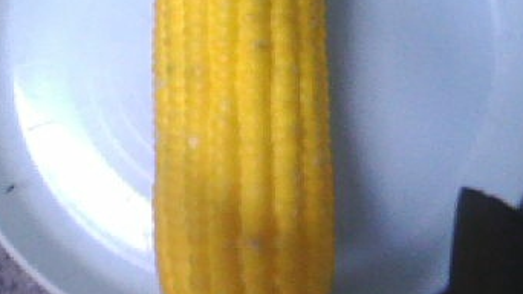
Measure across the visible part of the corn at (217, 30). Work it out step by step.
True size ≈ 4.6 cm
Edges: (154, 32), (324, 27)
Size in pixels = √((324 − 154)² + (32 − 27)²) = 170 px
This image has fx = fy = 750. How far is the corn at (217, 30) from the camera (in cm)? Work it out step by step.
Distance = focal length × true size / size in pixels = 750 × 4.6 / 170 = 20.3 cm
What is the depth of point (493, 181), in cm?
21.6
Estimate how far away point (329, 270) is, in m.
0.198
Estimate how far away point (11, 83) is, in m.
0.245
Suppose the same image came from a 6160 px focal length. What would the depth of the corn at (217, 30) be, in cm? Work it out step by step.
Distance = focal length × true size / size in pixels = 6160 × 4.6 / 170 = 166.7 cm
